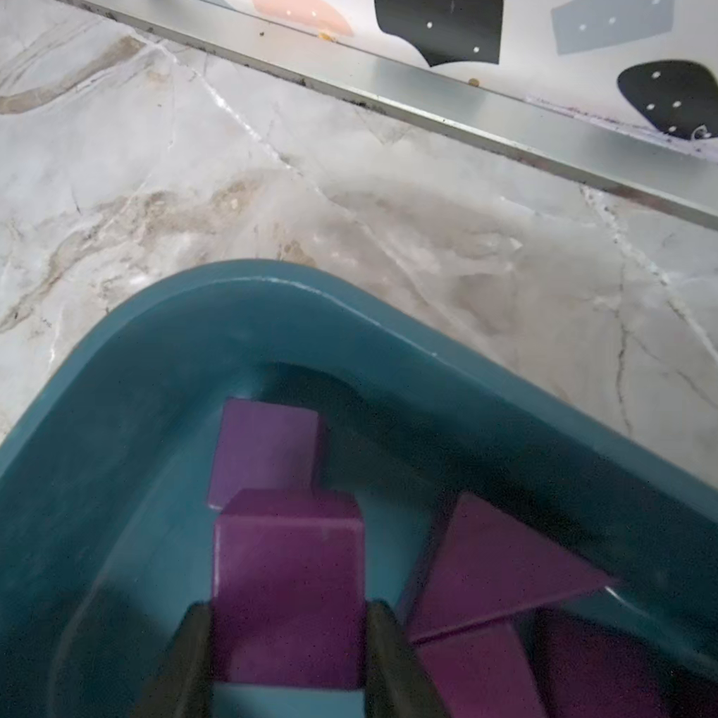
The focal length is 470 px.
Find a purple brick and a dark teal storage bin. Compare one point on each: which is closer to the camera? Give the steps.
Purple brick: pixel (287, 537), depth: about 9.3 cm
Dark teal storage bin: pixel (10, 657), depth: about 13.5 cm
Compare the depths: 9.3 < 13.5
Answer: purple brick
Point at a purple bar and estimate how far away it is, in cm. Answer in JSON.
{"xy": [602, 692], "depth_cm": 12.1}
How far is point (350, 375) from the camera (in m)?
0.14
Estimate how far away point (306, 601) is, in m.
0.09
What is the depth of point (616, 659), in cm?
12.8
